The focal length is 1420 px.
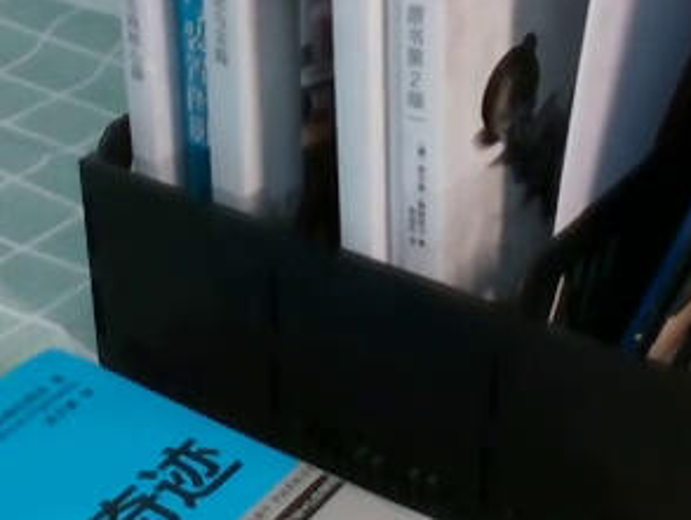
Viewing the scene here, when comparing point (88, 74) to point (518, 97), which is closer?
point (518, 97)

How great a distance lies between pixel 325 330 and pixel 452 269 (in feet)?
0.14

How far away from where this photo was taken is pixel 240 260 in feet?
1.43

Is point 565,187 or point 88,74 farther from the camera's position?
point 88,74

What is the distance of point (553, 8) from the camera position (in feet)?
1.42

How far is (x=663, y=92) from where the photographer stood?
463 millimetres

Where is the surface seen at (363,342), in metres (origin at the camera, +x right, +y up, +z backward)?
(0.005, -0.025, -0.424)

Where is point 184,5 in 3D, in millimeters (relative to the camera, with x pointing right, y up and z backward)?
(-47, 75, -420)

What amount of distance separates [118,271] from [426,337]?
0.12m

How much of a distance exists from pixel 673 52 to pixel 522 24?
0.212ft

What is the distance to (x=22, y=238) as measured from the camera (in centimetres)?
58.1

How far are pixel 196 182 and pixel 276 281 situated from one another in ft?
0.15

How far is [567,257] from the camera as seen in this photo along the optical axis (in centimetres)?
44.0

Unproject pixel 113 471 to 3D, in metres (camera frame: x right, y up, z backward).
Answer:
(-0.068, -0.063, -0.413)

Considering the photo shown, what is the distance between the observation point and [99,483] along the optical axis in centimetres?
40.9

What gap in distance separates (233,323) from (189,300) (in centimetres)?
1.8

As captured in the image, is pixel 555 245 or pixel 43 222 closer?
pixel 555 245

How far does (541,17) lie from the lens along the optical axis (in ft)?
1.41

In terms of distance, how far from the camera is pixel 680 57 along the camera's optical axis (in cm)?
46.5

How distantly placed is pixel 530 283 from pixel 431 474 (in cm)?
6.6

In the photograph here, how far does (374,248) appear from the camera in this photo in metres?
0.43
